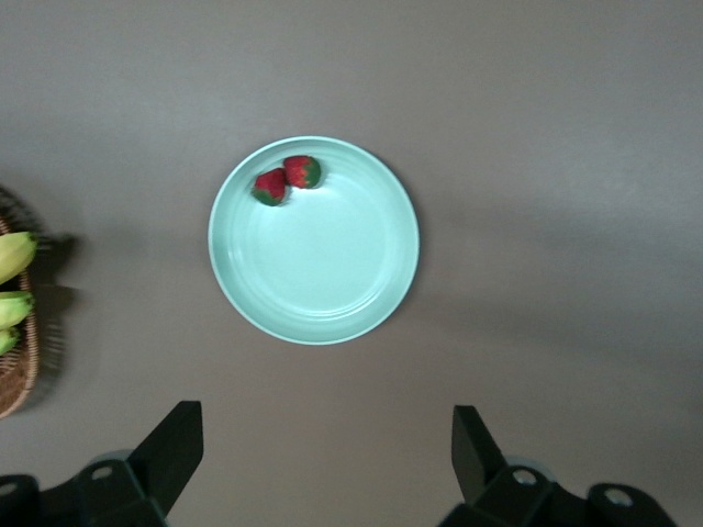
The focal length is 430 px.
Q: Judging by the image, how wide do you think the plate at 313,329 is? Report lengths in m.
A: 0.200
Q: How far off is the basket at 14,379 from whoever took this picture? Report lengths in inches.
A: 18.4
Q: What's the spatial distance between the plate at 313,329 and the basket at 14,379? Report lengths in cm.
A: 34.3
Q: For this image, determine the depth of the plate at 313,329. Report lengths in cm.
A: 42.9
